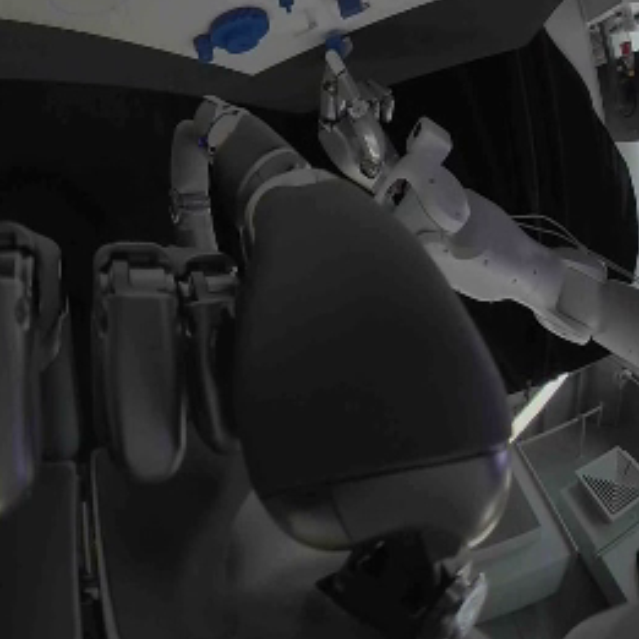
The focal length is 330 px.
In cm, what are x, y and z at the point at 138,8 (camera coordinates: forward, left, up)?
(17.9, 14.0, 19.2)

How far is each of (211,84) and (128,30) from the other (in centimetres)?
22.8

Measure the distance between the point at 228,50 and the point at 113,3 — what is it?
0.13 meters

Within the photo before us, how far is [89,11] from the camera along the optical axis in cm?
15.5

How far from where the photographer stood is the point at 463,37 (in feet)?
1.58

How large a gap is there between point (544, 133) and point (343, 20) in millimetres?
1571

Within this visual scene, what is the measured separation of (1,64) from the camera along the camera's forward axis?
0.16 meters

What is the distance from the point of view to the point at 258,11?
0.797 ft

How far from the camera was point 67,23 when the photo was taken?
15.5 cm

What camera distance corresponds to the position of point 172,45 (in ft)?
0.84

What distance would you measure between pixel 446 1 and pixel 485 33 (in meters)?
0.22

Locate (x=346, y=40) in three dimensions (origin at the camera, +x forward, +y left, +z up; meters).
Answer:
(0.365, -0.046, 0.288)

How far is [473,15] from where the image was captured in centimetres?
38.5

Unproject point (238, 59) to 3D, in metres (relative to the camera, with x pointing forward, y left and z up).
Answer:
(0.351, 0.098, 0.263)

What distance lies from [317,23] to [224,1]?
0.14 m

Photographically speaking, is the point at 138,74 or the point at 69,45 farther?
the point at 138,74

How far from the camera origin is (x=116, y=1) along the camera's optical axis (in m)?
0.16

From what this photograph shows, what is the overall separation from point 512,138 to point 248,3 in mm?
1691

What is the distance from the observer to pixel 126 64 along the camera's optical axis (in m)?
0.26
